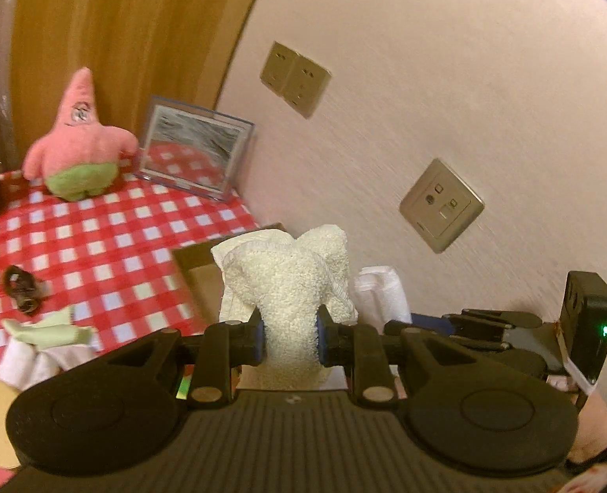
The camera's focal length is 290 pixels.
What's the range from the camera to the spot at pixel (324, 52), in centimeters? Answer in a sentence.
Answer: The distance from the camera to the spot at pixel (324, 52) is 38.7 centimeters.
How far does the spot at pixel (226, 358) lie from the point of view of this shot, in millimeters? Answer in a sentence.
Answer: Along the camera's viewing axis, the spot at pixel (226, 358) is 77 millimeters out.
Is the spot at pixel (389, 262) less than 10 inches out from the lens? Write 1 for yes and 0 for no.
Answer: 0
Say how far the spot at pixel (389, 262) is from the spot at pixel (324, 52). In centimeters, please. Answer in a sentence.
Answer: Going straight from the spot at pixel (389, 262) to the spot at pixel (324, 52) covers 33.9 centimeters.
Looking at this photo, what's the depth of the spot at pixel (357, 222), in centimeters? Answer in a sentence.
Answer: From the lens, the spot at pixel (357, 222) is about 42.4 centimeters away.
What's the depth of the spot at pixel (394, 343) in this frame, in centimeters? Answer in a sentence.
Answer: The spot at pixel (394, 343) sits 9.4 centimeters from the camera.
